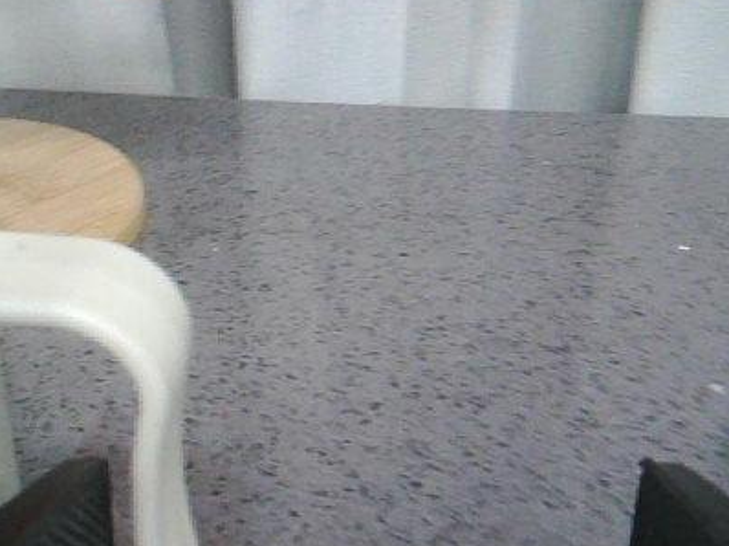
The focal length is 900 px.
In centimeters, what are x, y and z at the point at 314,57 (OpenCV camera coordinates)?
(-2.2, -9.5, 40.6)

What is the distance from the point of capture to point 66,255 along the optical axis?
4.41 inches

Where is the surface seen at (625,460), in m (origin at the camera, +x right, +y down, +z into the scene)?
(0.061, 0.044, 0.210)

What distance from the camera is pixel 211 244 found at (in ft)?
0.959

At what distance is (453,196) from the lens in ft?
1.096

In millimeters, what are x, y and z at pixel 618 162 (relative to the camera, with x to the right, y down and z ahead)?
(103, -45, 370)

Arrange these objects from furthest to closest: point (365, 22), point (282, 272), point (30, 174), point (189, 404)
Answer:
point (365, 22)
point (30, 174)
point (282, 272)
point (189, 404)

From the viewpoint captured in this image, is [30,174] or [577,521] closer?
[577,521]

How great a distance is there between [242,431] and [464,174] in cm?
17.2

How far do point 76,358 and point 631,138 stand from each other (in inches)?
10.29

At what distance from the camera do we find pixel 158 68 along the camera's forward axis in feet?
1.401

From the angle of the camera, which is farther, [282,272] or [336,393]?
[282,272]

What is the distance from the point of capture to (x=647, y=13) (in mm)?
410

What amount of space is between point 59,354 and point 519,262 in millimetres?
143

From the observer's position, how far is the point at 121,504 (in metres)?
0.190

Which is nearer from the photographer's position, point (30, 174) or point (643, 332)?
point (643, 332)

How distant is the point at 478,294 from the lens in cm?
27.3

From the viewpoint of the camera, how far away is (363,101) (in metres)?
0.416

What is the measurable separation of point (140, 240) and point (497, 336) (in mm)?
121

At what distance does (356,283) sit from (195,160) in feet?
0.360

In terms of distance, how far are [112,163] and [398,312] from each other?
126mm

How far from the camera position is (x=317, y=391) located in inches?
8.94

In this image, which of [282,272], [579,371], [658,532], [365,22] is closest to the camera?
[658,532]
